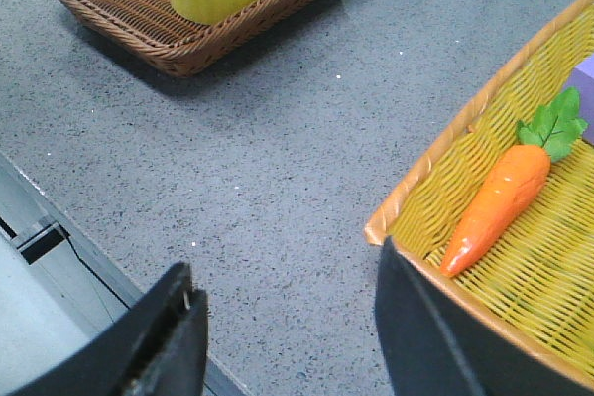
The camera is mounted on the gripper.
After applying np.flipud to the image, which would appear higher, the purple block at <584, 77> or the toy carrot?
The toy carrot.
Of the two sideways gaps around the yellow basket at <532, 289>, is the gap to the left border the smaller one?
No.
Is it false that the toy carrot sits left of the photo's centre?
Yes.
